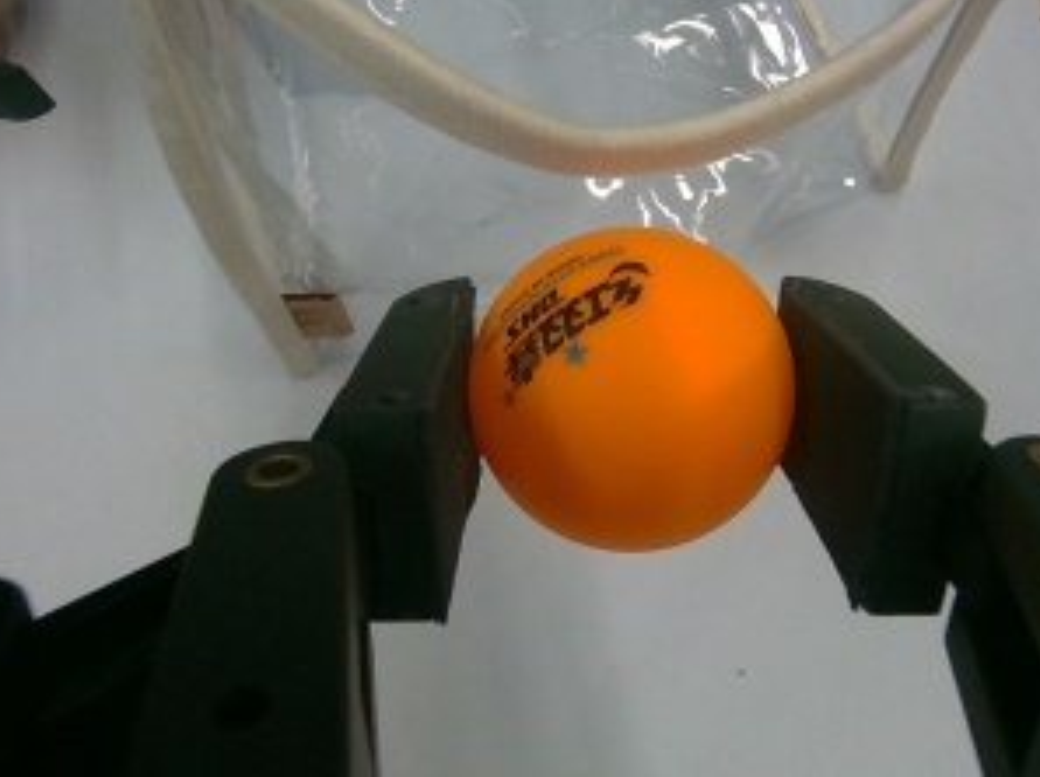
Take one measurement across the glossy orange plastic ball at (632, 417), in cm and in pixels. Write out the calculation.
Real span ≈ 4.1 cm
Opposite edges: (632, 229), (632, 551)
Span in pixels = 551 - 229 = 322 px
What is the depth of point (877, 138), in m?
0.298
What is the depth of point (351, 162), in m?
0.313
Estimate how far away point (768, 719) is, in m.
0.258
